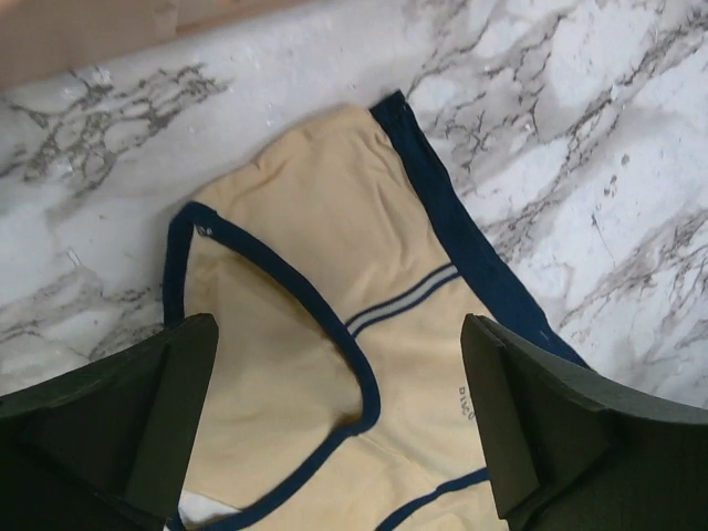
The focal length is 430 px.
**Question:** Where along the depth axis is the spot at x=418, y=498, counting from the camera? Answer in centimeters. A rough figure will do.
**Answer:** 25

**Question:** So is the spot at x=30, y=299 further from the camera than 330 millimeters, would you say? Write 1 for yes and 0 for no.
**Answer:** 0

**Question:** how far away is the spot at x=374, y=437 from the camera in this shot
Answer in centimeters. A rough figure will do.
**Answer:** 22

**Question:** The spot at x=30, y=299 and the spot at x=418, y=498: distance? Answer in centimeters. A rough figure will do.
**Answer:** 22

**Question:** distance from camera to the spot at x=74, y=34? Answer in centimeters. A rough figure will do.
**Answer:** 13

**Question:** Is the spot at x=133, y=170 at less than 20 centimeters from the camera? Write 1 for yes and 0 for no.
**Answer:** 1

